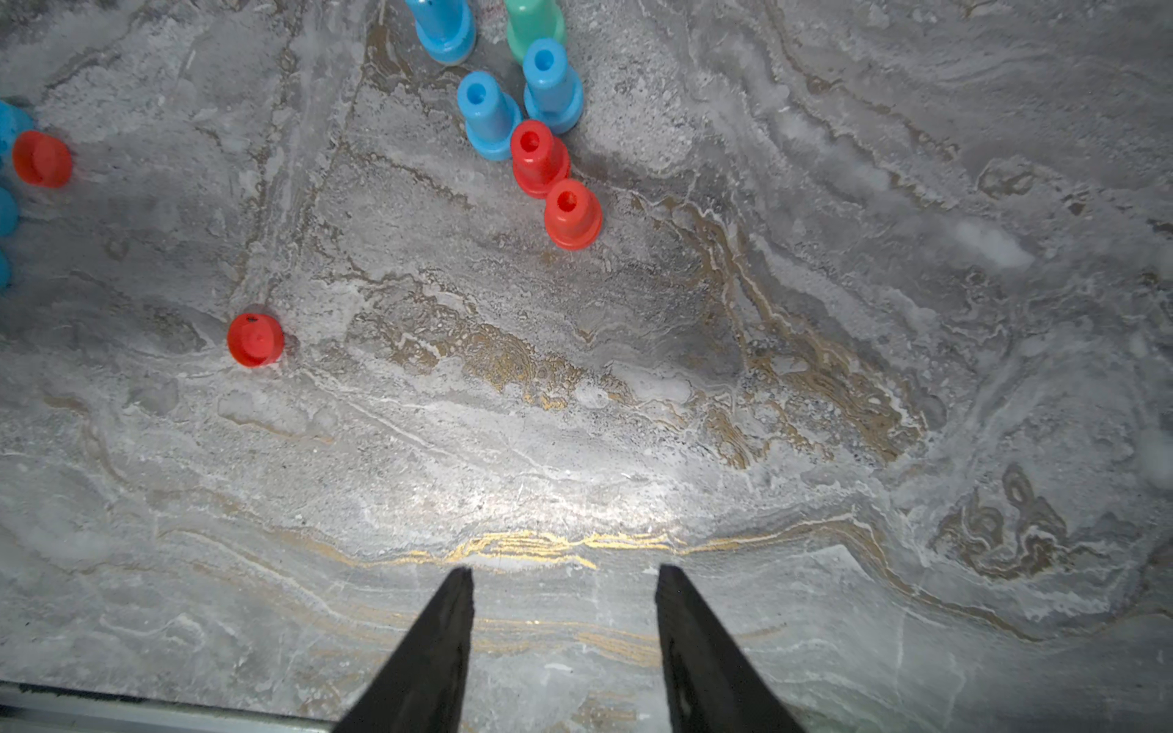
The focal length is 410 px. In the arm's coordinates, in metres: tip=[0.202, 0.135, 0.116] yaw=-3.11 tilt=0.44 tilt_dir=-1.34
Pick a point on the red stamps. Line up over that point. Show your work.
Red stamps: pixel (572, 214)
Where the gripper would land: (591, 459)
Offset right in the picture ≈ -0.007 m
Offset up in the picture ≈ 0.101 m
Picture right, in the arm's axes = (cos(yaw), sin(yaw)) = (cos(-3.11), sin(-3.11)) = (-1.000, -0.032)
Picture up, in the arm's axes = (-sin(yaw), cos(yaw)) = (0.032, -1.000)
Move = offset right × picture right + offset up × picture up = -0.007 × (-1.000, -0.032) + 0.101 × (0.032, -1.000) = (0.010, -0.101) m
Target = tip + move = (0.202, 0.135) + (0.010, -0.101) = (0.212, 0.034) m
Length of the move = √(0.010² + (-0.101)²) = 0.101 m
Lined up already (within 0.02 m)? 0.101 ≥ 0.02, so no
